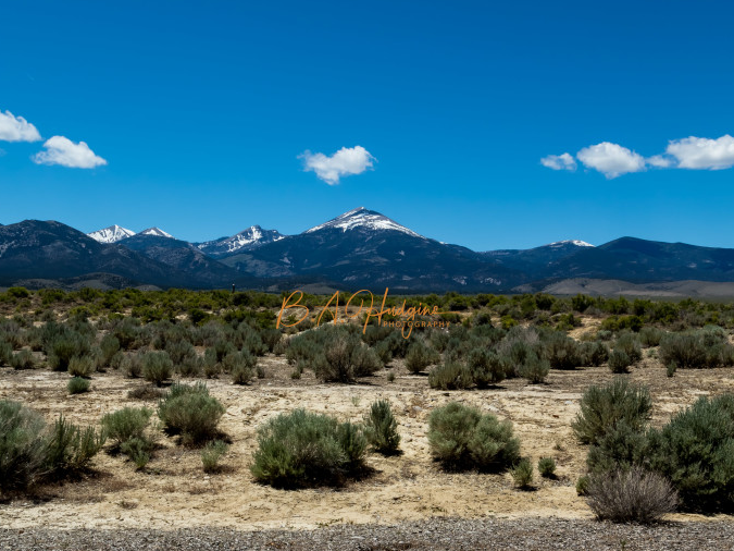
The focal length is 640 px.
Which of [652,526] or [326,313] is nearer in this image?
[652,526]

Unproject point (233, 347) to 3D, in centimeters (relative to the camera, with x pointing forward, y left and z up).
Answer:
(2222, 464, -256)

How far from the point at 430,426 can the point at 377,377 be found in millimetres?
8409

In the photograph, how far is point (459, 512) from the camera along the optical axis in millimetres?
8386

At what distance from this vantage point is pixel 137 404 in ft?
47.5

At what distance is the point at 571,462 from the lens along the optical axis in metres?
10.9

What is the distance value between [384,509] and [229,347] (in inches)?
564

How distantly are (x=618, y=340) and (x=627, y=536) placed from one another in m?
20.9

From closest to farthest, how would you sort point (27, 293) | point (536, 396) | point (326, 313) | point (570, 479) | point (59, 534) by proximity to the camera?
1. point (59, 534)
2. point (570, 479)
3. point (536, 396)
4. point (326, 313)
5. point (27, 293)

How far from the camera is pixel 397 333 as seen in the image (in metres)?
27.2

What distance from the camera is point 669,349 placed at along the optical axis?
2175 cm

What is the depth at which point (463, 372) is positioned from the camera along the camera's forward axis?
58.7 feet

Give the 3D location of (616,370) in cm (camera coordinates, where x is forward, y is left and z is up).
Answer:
(2097, -816, -316)

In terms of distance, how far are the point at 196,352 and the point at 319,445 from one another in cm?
1383

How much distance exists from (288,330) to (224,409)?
1893 cm

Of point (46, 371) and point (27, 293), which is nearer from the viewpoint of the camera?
point (46, 371)

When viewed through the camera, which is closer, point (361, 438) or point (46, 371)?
point (361, 438)

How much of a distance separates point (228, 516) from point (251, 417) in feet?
18.6

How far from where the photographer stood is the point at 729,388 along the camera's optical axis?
54.9ft

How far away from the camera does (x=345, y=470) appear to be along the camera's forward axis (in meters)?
10.3

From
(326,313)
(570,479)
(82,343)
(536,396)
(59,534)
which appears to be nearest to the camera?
(59,534)

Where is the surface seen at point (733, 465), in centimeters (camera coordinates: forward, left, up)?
(820, -474, -247)

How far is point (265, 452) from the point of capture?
9.93 m
